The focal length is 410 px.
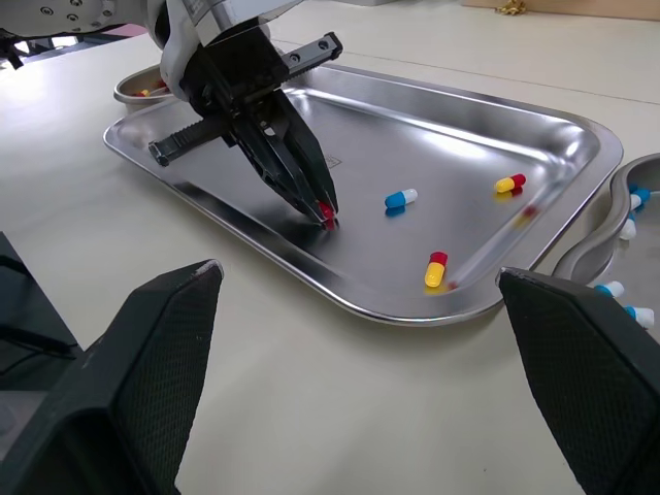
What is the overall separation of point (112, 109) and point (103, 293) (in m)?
0.295

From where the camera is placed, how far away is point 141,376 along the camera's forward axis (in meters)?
0.061

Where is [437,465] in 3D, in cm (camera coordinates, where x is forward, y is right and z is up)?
(12.4, 3.4, -6.7)

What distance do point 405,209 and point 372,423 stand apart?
0.421 feet

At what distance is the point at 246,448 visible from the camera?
13.5cm

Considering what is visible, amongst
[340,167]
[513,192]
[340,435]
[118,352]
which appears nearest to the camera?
[118,352]

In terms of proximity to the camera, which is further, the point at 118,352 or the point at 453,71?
the point at 453,71

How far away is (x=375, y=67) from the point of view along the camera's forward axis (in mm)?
452

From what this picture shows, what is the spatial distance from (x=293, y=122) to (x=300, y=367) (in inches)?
5.17

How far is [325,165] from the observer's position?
0.224 m

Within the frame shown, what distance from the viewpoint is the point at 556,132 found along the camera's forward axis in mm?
249

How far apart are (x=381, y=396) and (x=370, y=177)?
15.3 centimetres

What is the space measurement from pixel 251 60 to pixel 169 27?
0.180 ft

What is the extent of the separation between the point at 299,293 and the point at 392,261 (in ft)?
0.158

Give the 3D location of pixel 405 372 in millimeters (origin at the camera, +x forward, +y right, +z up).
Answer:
(151, 29, -46)

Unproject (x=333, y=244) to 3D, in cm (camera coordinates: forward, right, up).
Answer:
(21.2, 0.2, 0.2)

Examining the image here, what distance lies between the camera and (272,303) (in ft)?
0.613

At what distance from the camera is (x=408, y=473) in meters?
0.124

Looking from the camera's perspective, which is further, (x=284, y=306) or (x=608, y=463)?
(x=284, y=306)

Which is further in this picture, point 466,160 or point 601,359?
point 466,160

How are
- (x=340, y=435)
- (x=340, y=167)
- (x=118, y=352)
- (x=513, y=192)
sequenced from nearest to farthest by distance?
1. (x=118, y=352)
2. (x=340, y=435)
3. (x=513, y=192)
4. (x=340, y=167)

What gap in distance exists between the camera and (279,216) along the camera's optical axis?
23.5 cm

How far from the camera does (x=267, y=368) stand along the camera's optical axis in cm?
16.0
